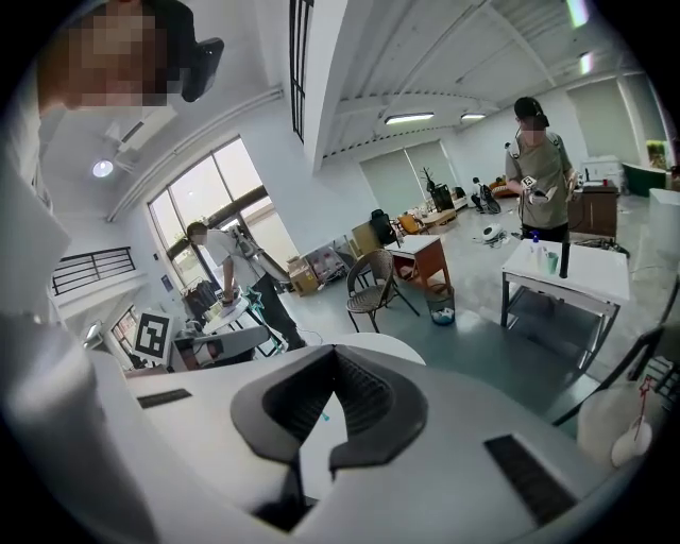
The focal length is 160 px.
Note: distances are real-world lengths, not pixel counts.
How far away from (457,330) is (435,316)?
21.4 cm

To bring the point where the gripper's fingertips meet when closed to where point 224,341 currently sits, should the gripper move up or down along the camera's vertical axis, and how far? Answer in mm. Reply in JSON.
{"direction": "down", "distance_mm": 51}

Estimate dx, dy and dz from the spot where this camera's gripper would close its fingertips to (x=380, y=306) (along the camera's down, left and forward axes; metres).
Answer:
(0.230, -0.305, 1.000)

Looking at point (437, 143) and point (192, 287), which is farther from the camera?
point (437, 143)

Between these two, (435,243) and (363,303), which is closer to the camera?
(363,303)

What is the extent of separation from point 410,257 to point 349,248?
2256mm

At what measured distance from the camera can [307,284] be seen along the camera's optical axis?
350.0 cm

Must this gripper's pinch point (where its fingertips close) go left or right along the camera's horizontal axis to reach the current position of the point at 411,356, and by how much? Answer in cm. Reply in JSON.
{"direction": "right", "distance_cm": 21.2}

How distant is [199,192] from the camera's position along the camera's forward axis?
10.610ft

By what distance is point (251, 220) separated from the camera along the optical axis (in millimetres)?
3773

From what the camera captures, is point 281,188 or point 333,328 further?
point 281,188

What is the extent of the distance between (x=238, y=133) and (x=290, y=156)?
1.718 metres

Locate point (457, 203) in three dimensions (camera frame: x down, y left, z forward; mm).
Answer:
(-2037, -3779, 4238)

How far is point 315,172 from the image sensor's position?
11.780 ft

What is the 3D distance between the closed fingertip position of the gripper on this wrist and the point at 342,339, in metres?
0.530

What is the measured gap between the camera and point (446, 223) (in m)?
3.874

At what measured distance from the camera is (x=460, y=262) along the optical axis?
85.49 inches

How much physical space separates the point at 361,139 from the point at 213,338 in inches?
177.51

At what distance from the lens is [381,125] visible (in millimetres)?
2828

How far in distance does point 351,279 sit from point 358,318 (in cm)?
63.8

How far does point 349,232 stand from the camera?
3993 millimetres

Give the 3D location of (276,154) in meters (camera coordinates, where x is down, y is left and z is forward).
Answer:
(-2.781, 1.541, 3.329)

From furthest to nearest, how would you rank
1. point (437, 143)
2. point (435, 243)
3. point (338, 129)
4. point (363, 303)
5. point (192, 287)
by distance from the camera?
point (437, 143), point (192, 287), point (338, 129), point (435, 243), point (363, 303)

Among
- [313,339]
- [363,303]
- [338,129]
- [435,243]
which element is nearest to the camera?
[363,303]

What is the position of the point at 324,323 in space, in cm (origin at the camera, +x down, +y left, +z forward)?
(81.2, 21.0, 221.8)

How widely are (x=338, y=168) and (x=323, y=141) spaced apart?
152.4 centimetres

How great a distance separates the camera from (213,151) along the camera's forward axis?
10.203ft
